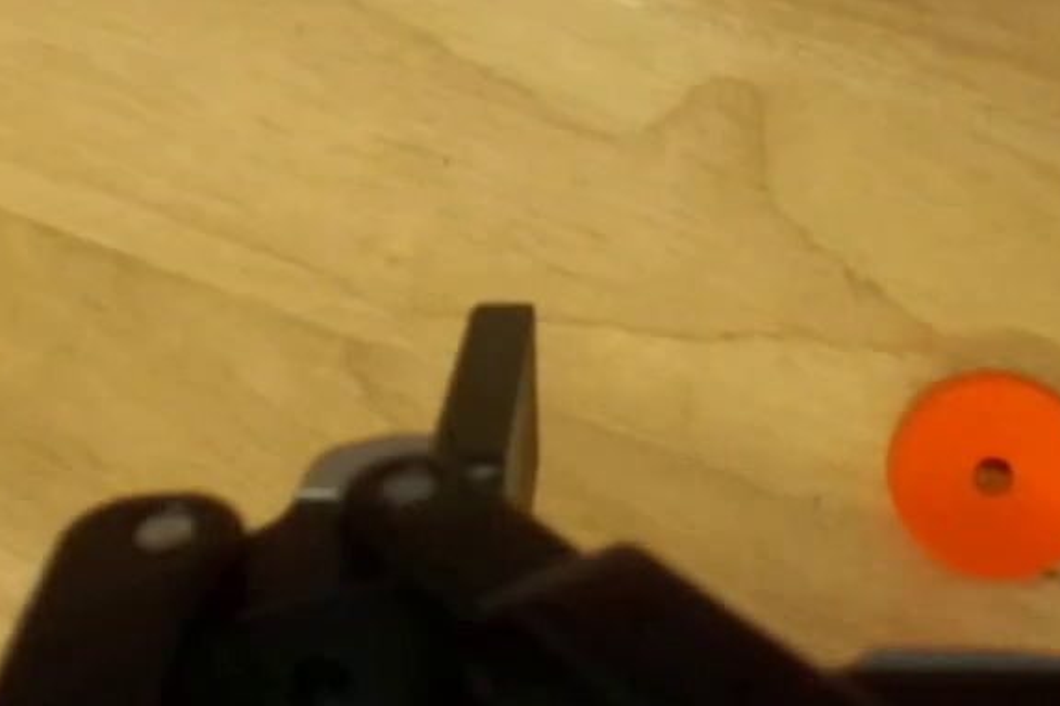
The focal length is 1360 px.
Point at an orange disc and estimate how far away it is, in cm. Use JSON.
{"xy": [994, 469], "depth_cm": 24.6}
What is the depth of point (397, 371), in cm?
26.3
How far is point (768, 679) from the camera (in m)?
0.085
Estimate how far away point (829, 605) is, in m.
0.253
